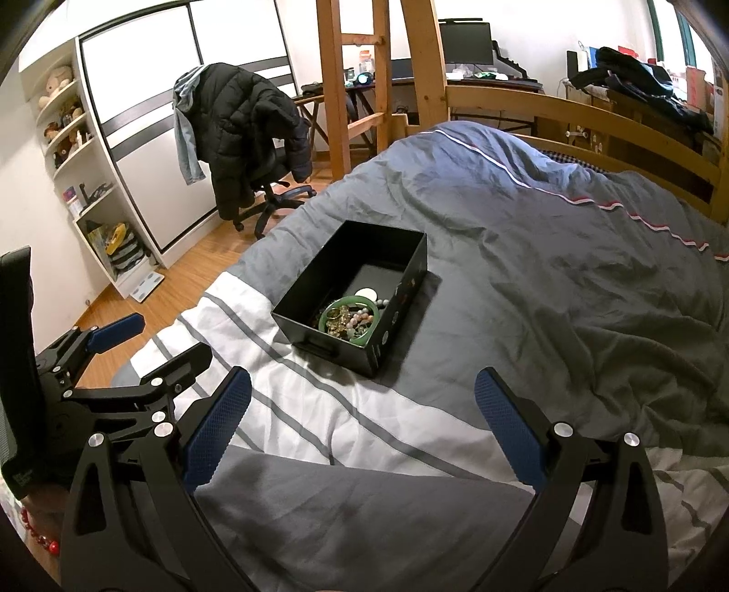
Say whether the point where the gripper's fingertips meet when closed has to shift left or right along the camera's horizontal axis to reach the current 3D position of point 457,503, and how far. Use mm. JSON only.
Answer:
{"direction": "right", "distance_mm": 62}

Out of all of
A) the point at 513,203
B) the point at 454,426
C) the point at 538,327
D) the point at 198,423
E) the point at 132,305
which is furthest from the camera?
the point at 132,305

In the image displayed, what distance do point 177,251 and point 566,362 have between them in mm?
2135

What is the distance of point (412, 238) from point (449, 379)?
179mm

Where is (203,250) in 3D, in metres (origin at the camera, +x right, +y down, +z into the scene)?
(-1.087, -0.297, 1.674)

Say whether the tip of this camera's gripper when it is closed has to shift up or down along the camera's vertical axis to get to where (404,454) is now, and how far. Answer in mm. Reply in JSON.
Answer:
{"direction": "down", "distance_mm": 103}

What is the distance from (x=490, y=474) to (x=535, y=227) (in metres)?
0.371

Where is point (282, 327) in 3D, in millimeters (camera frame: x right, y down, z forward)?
(-92, 38, 305)

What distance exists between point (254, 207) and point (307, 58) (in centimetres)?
156.0

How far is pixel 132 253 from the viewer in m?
1.513

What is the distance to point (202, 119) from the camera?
0.991 metres

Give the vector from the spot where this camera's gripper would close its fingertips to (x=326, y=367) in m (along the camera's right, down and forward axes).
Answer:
(-0.043, 0.045, 0.174)

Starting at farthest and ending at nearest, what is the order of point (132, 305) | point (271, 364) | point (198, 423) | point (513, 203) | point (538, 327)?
point (132, 305)
point (513, 203)
point (271, 364)
point (538, 327)
point (198, 423)

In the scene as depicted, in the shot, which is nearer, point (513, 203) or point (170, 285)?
point (513, 203)

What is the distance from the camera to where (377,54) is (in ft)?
2.043

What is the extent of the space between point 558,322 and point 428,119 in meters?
0.772

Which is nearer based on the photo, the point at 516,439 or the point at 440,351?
the point at 516,439

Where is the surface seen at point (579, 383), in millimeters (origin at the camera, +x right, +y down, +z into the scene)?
(231, 96, 226)

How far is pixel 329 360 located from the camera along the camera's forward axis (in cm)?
30.6

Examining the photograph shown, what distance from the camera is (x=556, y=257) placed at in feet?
1.022

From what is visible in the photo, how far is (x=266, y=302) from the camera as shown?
0.339 m

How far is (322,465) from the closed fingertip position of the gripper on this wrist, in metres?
0.109

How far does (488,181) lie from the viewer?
0.474m

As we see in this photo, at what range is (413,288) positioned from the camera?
333 millimetres

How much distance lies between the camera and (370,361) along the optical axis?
0.871 feet

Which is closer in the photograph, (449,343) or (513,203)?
(449,343)

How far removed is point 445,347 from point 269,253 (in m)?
0.270
